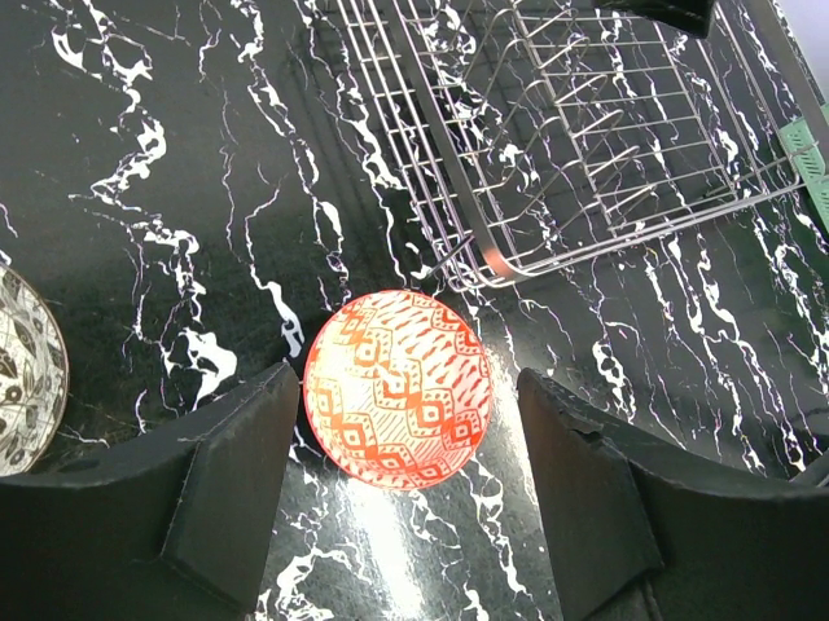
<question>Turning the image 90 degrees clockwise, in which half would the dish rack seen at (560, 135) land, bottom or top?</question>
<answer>Bottom.</answer>
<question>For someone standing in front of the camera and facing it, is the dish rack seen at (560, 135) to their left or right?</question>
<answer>Left.</answer>
